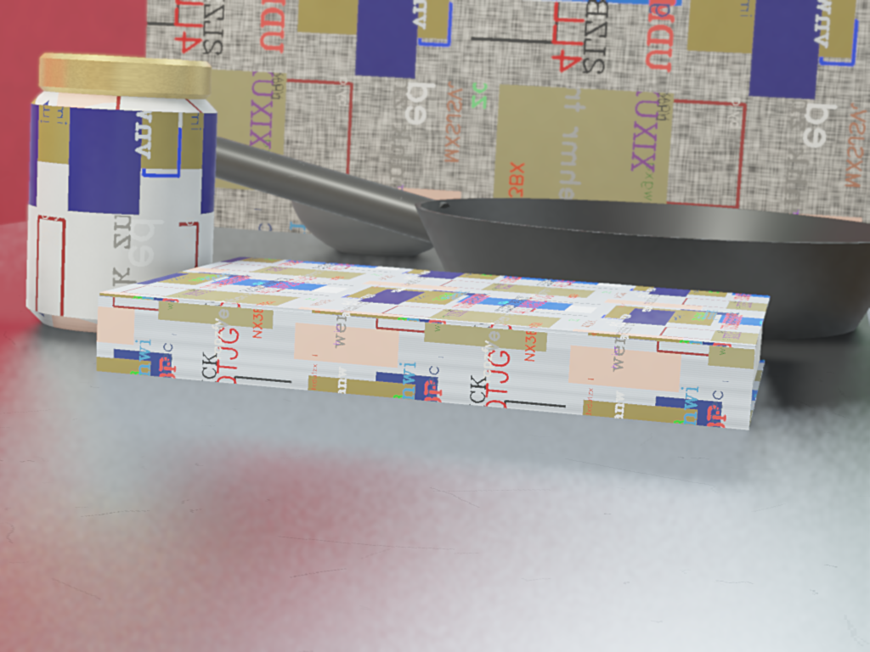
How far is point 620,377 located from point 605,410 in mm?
12

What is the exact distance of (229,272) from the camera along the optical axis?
68.1 cm

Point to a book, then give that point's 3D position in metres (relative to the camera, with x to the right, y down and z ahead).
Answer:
(444,339), at (0.003, 0.004, 0.575)

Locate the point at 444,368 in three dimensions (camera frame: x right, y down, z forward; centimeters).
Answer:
(0.3, 1.4, 57.7)

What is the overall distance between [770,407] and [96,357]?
0.237 m

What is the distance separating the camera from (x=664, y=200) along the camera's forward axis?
1.303 m

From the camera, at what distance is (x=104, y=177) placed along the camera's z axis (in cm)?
67.7

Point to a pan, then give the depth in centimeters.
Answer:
(779, 271), 75.1 centimeters

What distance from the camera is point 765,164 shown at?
4.214ft

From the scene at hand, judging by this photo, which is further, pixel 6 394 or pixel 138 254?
pixel 138 254

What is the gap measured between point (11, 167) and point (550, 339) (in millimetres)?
3633

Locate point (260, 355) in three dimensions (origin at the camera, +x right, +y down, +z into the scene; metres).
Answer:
(-0.058, 0.010, 0.590)

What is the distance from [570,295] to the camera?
0.665m

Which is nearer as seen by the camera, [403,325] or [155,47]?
[403,325]

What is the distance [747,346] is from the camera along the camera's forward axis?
1.824 feet

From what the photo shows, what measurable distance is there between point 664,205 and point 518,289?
309 millimetres

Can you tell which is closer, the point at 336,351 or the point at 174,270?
the point at 336,351

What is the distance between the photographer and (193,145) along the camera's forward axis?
0.692m

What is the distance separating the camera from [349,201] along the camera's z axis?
35.83 inches
